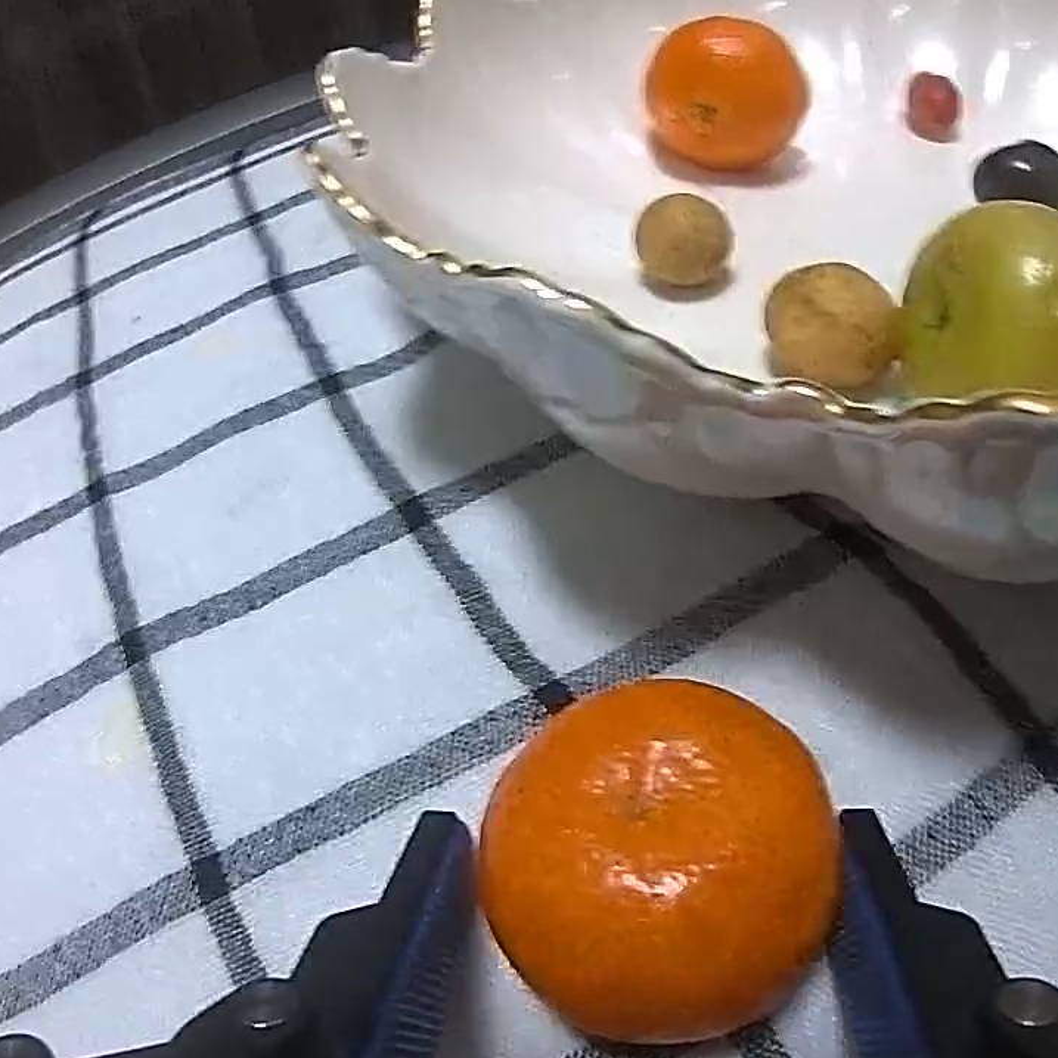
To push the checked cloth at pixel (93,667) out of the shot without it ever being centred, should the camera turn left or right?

right

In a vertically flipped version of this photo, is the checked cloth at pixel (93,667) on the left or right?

left

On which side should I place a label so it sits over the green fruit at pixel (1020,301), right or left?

right

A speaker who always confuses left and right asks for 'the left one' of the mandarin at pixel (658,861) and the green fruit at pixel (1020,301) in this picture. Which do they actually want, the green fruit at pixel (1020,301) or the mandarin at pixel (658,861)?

the green fruit

